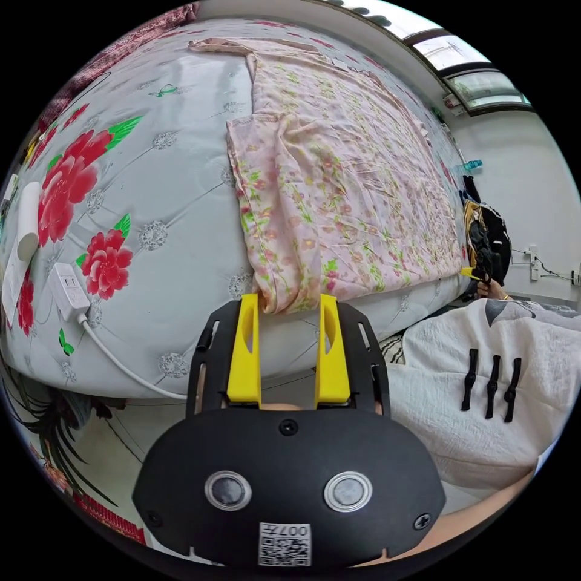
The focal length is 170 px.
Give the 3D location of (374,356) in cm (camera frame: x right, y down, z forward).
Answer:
(4.1, 3.0, 7.7)

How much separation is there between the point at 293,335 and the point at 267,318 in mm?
37

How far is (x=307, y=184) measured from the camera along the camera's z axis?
191 millimetres

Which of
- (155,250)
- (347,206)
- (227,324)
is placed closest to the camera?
(227,324)

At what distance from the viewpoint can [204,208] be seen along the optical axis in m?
0.15

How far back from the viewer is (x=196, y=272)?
0.15m

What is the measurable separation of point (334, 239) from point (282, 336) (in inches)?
5.20

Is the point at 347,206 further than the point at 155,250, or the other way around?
the point at 347,206

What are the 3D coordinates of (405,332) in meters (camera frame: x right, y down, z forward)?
(0.230, 0.075, 0.303)

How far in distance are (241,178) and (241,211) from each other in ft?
0.14

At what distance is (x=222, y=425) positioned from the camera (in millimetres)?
45

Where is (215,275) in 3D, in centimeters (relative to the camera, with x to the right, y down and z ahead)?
(-7.9, -2.0, 15.9)

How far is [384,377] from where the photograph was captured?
0.07 meters

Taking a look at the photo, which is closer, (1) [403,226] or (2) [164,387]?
(2) [164,387]

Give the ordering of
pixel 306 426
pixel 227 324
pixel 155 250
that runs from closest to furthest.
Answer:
pixel 306 426 → pixel 227 324 → pixel 155 250

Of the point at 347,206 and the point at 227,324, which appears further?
the point at 347,206

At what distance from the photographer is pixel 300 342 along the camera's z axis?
0.20 meters

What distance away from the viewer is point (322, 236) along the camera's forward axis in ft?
0.64

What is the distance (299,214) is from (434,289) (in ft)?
1.29

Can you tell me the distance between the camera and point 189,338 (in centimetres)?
14.9

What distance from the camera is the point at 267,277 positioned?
0.493ft

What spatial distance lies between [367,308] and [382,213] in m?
0.17

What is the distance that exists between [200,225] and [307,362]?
0.671ft
